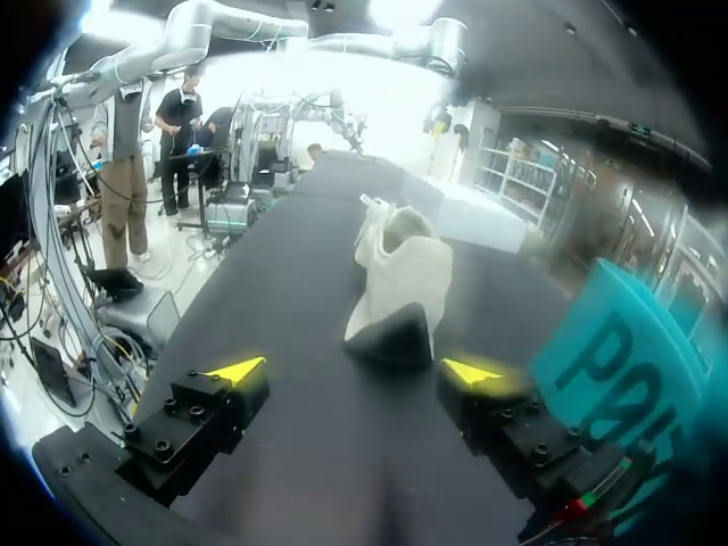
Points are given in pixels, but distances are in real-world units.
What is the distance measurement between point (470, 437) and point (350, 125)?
1902 mm

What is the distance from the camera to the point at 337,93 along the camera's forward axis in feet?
4.275

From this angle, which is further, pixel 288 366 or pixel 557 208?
pixel 557 208

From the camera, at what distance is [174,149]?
1.475 metres

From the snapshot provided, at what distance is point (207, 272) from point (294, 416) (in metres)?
1.647

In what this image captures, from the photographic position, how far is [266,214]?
0.493m

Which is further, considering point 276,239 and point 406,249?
point 276,239

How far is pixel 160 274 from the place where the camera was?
132.7 centimetres

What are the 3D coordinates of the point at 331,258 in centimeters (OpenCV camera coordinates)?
(-3.8, -2.7, 37.0)

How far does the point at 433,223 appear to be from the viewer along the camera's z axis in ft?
1.763

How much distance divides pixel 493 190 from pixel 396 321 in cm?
482.0

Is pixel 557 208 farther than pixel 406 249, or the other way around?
pixel 557 208

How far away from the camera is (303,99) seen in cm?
135.9

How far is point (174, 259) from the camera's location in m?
1.502

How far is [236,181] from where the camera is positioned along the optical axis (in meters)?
1.805

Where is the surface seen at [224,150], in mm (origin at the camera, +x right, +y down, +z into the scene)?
(-1232, -1177, 1780)

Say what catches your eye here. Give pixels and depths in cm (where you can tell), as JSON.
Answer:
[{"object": "teal shoebox", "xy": [613, 340]}, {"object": "shoe", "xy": [400, 273], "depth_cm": 18.8}]

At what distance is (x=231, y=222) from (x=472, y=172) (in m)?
4.596
